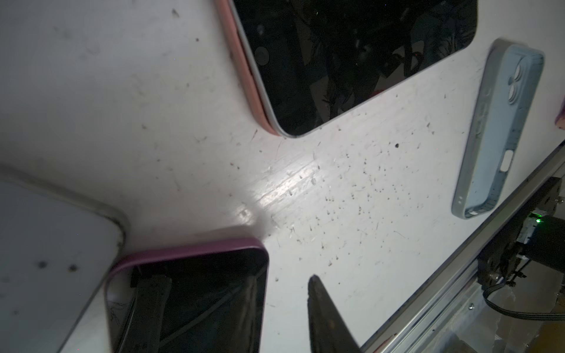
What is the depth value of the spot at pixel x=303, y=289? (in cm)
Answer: 14.0 centimetres
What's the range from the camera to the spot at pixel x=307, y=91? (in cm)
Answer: 9.0 centimetres
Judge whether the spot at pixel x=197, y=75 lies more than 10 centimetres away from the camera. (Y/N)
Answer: N
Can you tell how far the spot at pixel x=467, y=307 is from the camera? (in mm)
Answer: 275 millimetres
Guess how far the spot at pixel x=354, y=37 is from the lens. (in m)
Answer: 0.094 metres
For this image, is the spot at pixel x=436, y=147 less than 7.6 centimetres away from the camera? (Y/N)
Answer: N
